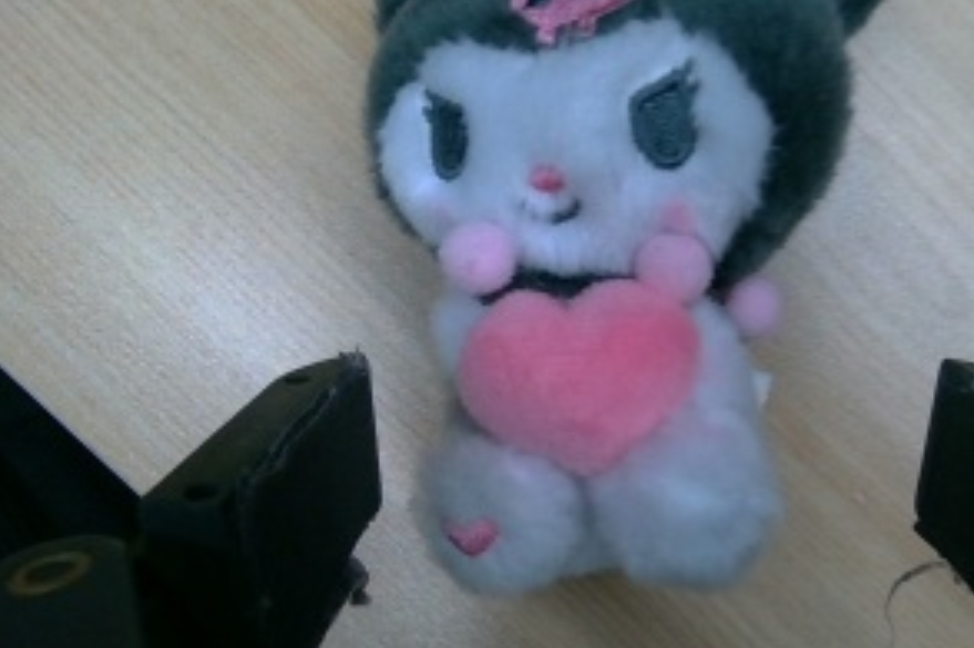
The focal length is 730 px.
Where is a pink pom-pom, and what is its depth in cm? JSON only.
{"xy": [477, 247], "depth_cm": 10.1}
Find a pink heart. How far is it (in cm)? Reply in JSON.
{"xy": [576, 373], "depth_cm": 9.3}
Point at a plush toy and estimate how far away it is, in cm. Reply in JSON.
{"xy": [609, 108], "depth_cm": 9.5}
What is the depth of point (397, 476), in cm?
14.2
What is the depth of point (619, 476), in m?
0.094
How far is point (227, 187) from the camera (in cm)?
14.2
